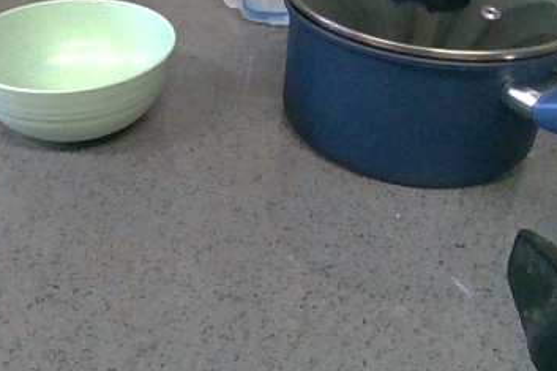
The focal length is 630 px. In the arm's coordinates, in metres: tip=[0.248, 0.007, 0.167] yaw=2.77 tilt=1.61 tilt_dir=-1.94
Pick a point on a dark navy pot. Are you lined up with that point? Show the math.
Dark navy pot: pixel (406, 106)
Going straight down, the gripper lands: below the picture
Offset right in the picture ≈ 0.100 m
Offset up in the picture ≈ 0.204 m
Picture right, in the arm's axes = (cos(yaw), sin(yaw)) = (cos(2.77), sin(2.77)) = (-0.932, 0.363)
Picture up, in the arm's axes = (-sin(yaw), cos(yaw)) = (-0.363, -0.932)
Move = offset right × picture right + offset up × picture up = 0.100 × (-0.932, 0.363) + 0.204 × (-0.363, -0.932) = (-0.167, -0.154) m
Goal = tip + move = (0.248, 0.007) + (-0.167, -0.154) = (0.081, -0.147) m
Length of the move = √((-0.167)² + (-0.154)²) = 0.227 m
Lined up (within 0.02 m)? 0.227 ≥ 0.02, so no
